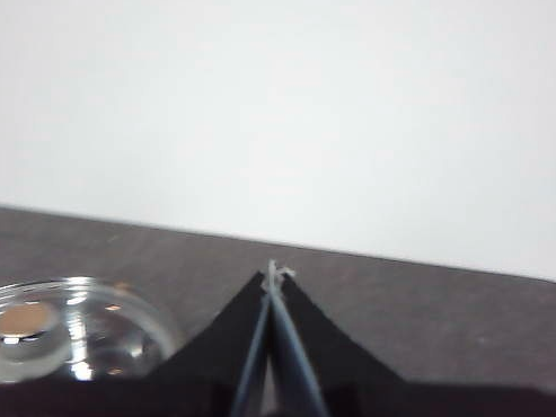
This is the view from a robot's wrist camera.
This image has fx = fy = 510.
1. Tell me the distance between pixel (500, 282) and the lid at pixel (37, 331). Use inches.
~26.6 in
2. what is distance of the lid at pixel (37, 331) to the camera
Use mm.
Roughly 369 mm.
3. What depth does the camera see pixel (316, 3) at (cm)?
Roughly 65.8 cm.
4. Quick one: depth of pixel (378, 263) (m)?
I'd say 0.822 m.
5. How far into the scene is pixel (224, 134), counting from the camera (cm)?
Maybe 76.8 cm.
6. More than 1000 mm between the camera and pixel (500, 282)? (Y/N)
N
